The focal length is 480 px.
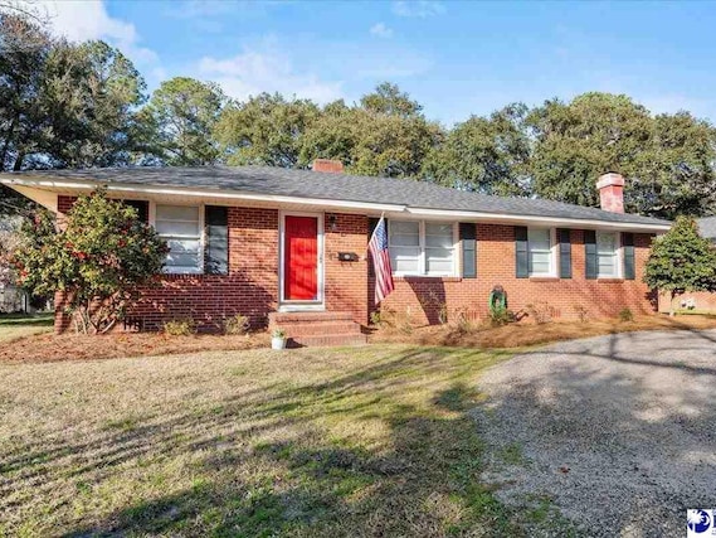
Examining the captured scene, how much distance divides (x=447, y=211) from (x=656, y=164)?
21.2 metres

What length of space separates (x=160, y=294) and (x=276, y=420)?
18.9ft

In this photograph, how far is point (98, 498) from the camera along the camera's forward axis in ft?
9.18

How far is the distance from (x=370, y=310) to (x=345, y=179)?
170 inches

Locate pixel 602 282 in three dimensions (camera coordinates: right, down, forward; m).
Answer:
(6.81, 0.39, 13.19)

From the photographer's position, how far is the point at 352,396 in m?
4.99

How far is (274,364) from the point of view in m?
6.64

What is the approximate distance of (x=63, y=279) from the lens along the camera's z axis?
7.68 metres

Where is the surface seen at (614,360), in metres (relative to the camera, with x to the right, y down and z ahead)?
(3.27, 1.17, 6.01)

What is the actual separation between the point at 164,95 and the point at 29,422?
32.5 m

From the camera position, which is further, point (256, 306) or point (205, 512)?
point (256, 306)

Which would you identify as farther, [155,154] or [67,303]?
[155,154]

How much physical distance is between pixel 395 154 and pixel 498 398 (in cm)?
2468

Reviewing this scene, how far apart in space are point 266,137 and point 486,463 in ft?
94.4

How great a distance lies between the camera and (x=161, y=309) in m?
9.05

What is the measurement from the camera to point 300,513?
8.43 feet

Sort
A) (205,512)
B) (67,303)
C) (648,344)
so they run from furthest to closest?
1. (67,303)
2. (648,344)
3. (205,512)

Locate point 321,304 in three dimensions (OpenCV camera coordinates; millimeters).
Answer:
(-782, 757, 10302)

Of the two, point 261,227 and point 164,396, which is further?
point 261,227

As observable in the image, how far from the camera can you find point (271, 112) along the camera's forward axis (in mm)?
30381

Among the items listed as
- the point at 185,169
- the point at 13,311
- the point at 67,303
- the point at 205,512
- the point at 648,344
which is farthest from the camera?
the point at 13,311

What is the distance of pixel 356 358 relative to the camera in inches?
279

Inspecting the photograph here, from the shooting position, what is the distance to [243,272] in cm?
970
